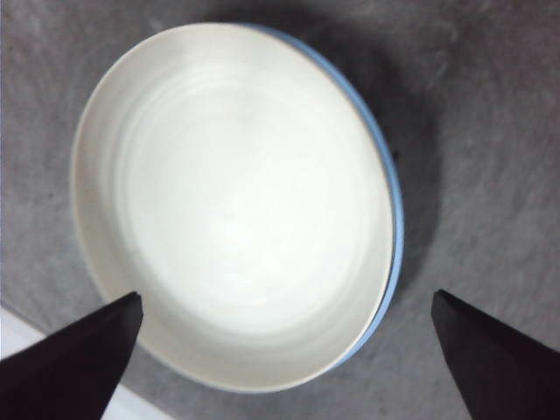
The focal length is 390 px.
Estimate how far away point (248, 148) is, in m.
0.234
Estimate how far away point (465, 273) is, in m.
0.194
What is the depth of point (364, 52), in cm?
19.3
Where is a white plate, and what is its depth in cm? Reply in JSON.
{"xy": [232, 201], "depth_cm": 25.0}
